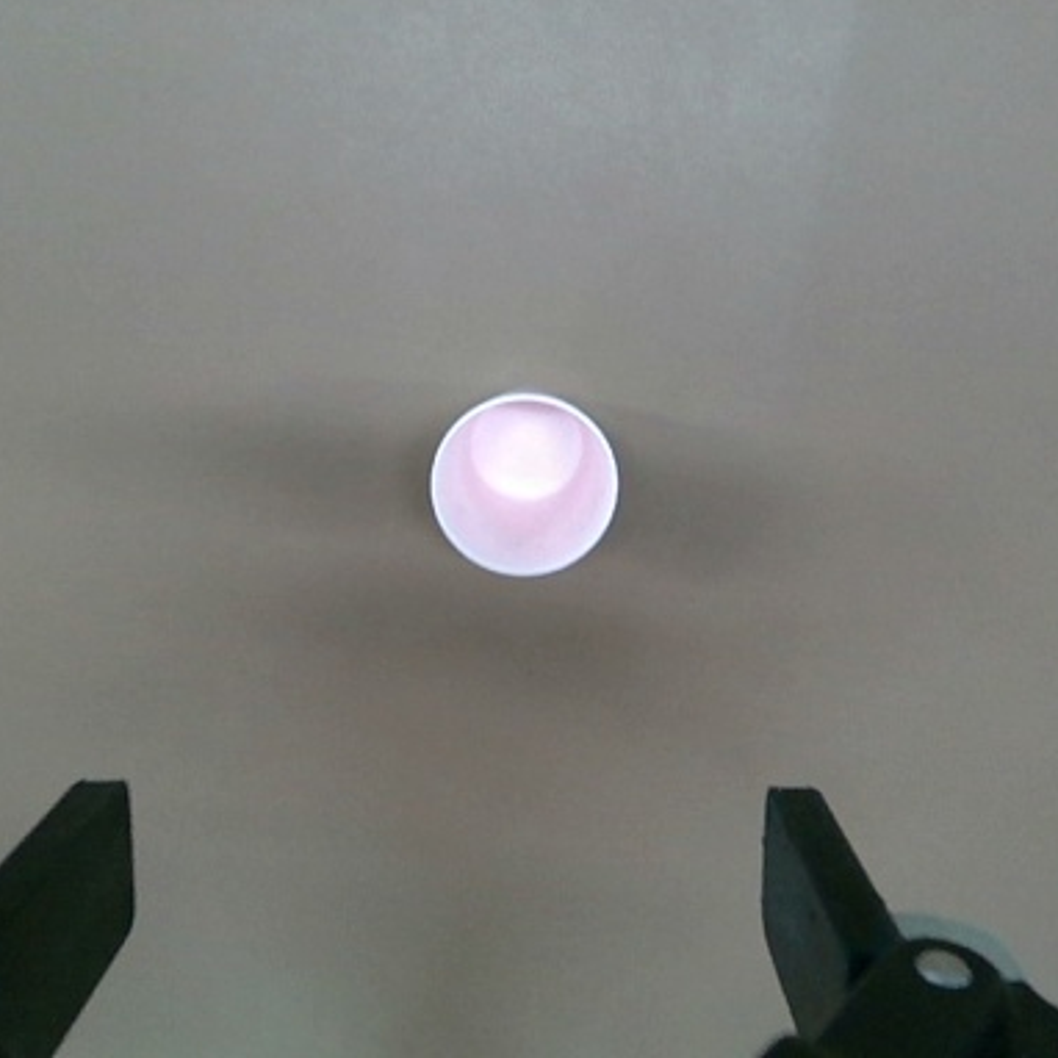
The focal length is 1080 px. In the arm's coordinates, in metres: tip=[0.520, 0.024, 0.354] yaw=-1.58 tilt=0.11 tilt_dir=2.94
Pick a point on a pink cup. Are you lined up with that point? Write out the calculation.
Pink cup: at (522, 469)
Going straight down, the gripper lands at: (514, 392)
Gap right in the picture ≈ 0.002 m
Gap up in the picture ≈ -0.038 m
Picture right, in the arm's axes = (cos(yaw), sin(yaw)) = (cos(-1.58), sin(-1.58)) = (-0.009, -1.000)
Picture up, in the arm's axes = (-sin(yaw), cos(yaw)) = (1.000, -0.009)
Move = gap right × picture right + gap up × picture up = 0.002 × (-0.009, -1.000) + (-0.038) × (1.000, -0.009) = (-0.038, -0.002) m
Target = tip + move = (0.520, 0.024) + (-0.038, -0.002) = (0.482, 0.022) m
Length of the move = √((-0.038)² + (-0.002)²) = 0.038 m
Lined up (within 0.02 m)? 0.038 ≥ 0.02, so no
